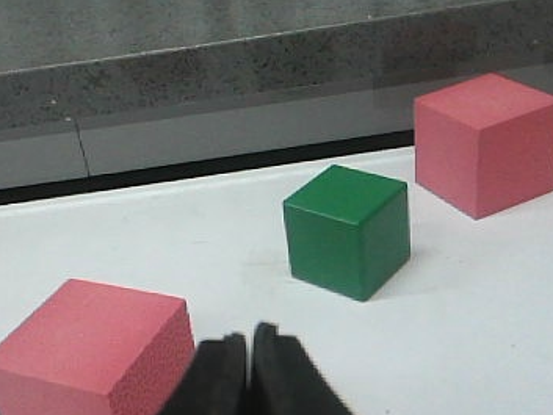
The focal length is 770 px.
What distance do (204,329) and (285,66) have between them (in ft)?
0.644

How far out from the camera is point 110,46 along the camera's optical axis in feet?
1.688

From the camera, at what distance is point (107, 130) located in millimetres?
530

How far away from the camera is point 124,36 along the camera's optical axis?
53.2 centimetres

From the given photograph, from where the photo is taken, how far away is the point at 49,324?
12.62 inches

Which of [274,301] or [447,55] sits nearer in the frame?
[274,301]

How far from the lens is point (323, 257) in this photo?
0.404 metres

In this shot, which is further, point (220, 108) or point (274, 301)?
point (220, 108)

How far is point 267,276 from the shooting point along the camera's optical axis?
0.433 metres

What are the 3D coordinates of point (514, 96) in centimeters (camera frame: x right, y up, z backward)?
(14.0, 6.6, -46.1)

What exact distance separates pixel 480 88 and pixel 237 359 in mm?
396

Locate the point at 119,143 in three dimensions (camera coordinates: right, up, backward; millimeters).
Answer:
(-110, 45, -537)

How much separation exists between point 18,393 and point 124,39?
29.2 centimetres

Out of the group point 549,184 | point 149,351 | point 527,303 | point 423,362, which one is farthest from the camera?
point 549,184

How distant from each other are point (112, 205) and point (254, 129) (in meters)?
0.113

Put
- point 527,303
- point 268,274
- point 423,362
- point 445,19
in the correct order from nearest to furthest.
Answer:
point 423,362
point 527,303
point 268,274
point 445,19

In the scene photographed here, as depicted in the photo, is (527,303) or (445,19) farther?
(445,19)

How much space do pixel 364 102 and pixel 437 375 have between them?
23.8cm

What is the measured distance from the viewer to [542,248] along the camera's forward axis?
16.81 inches

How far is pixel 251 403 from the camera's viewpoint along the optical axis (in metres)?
0.113

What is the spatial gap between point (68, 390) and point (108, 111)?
0.872 feet

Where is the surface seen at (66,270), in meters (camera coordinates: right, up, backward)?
(-0.127, -0.038, -0.462)

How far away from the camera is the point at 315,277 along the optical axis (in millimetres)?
415
